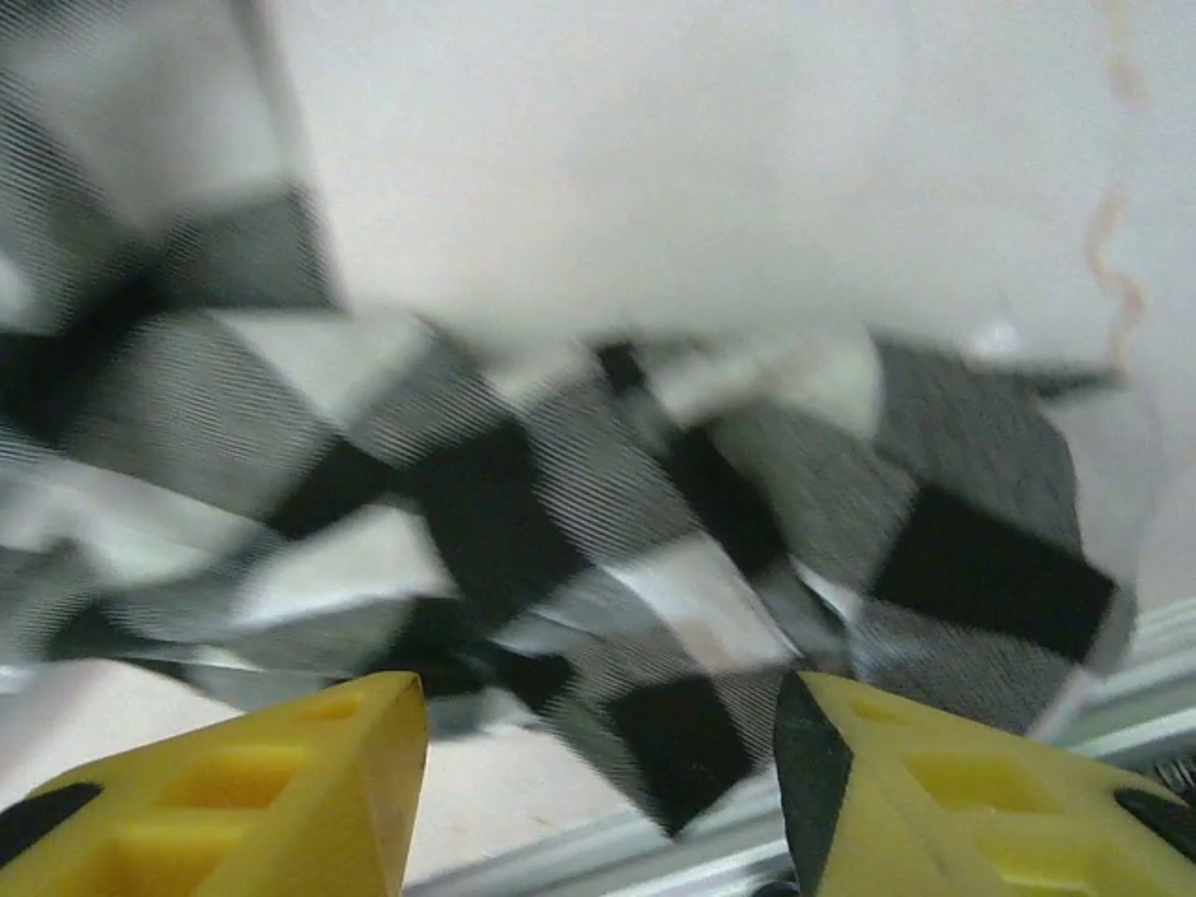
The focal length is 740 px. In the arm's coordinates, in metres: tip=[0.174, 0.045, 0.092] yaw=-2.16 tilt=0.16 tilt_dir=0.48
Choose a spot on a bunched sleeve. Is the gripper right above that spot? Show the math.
Bunched sleeve: at (617, 542)
Where the gripper would land: (632, 568)
Error right in the image ≈ -0.003 m
Error up in the image ≈ 0.004 m
Image right, in the arm's axes = (cos(yaw), sin(yaw)) = (cos(-2.16), sin(-2.16)) = (-0.556, -0.831)
Image up, in the arm's axes = (-sin(yaw), cos(yaw)) = (0.831, -0.556)
Move = error right * image right + error up * image up = -0.003 * (-0.556, -0.831) + 0.004 * (0.831, -0.556) = (0.005, 0.000) m
New position = tip + move = (0.174, 0.045) + (0.005, 0.000) = (0.179, 0.045) m
Length of the move = sqrt(0.005^2 + 0.000^2) = 0.005 m
Lined up (within 0.02 m)? 0.005 < 0.02, so yes
